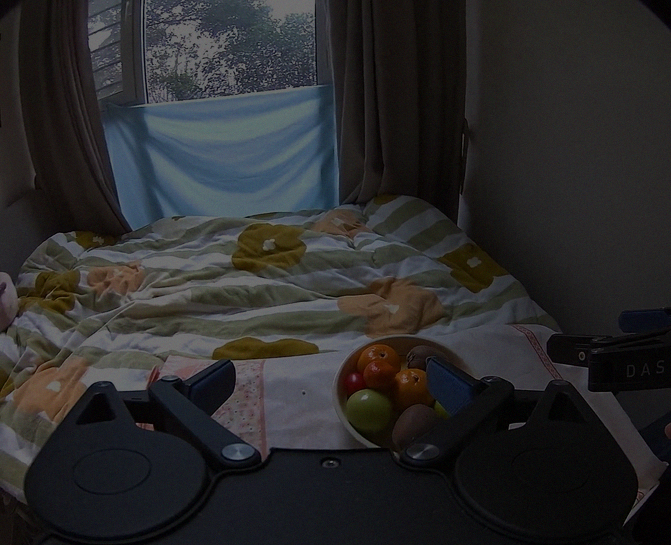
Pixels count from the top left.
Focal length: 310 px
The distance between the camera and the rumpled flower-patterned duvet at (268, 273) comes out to 94.7 centimeters.
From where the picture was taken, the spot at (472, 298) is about 84.3 centimeters away.
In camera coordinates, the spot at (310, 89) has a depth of 124.1 centimeters.
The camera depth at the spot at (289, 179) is 147.6 centimeters.
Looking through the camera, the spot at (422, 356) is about 39.6 centimeters away.
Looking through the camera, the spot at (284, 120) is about 131.4 centimeters away.
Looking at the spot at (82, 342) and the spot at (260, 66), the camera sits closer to the spot at (82, 342).
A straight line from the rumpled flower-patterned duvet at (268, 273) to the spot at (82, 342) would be 63.7 centimeters long.
